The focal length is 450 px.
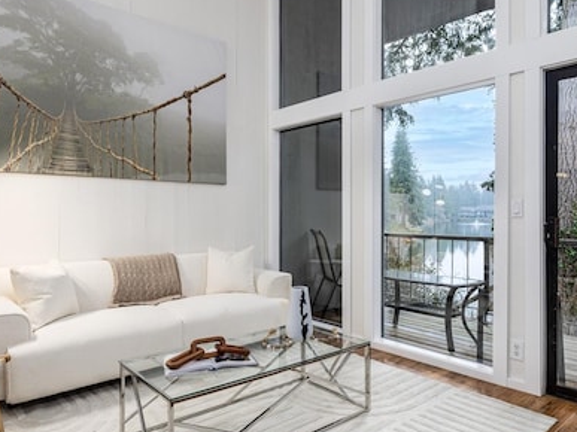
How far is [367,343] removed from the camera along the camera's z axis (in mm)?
2434

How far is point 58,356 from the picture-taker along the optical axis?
2.54 metres

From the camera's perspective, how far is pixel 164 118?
3.93 metres

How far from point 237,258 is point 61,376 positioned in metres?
1.73

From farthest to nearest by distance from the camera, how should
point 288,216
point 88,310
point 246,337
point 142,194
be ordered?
point 288,216
point 142,194
point 88,310
point 246,337

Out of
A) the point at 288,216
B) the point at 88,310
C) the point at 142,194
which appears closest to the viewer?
the point at 88,310

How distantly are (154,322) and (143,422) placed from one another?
0.92 m

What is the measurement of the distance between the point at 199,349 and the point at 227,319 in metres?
1.12

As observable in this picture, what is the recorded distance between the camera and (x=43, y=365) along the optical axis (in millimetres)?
2480

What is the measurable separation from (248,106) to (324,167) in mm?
1044

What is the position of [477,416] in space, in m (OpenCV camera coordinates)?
(1.04, 1.10, 2.42)

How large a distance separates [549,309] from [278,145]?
290cm

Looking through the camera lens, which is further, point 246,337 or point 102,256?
point 102,256

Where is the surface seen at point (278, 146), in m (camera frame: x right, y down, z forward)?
(-0.11, -0.72, 4.66)

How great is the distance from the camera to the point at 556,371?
2706 millimetres

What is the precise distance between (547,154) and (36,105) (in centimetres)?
350

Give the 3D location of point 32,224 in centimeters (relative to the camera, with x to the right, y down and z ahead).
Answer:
(-187, 6, 326)

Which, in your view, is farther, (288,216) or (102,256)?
(288,216)

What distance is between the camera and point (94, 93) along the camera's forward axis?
3.56 meters

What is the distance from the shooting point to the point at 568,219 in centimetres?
267

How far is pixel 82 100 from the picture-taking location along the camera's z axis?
11.5ft

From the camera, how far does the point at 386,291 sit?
374 cm

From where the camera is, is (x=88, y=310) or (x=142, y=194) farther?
(x=142, y=194)
